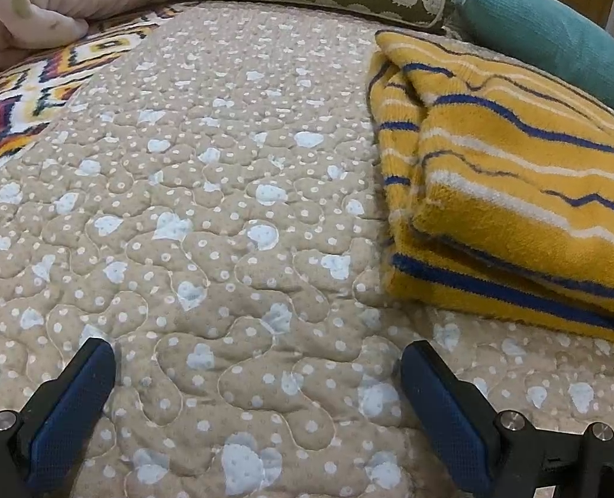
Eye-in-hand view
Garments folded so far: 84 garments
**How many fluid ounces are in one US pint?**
16 fluid ounces

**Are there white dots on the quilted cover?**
Yes, there are.

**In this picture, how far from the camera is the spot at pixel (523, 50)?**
Roughly 399mm.

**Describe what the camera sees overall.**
The view shows a beige quilted surface with a pattern of white hearts and dots, and a folded striped cloth lying on it. Cushions and a colourful zigzag-patterned fabric are partly visible around the far edges. Two dark gripper fingers reach in from the bottom of the picture.

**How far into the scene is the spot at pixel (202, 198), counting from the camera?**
Roughly 152mm.

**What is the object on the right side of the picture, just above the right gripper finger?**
A folded yellow striped cloth

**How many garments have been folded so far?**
84 garments

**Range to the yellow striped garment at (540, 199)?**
Roughly 108mm.

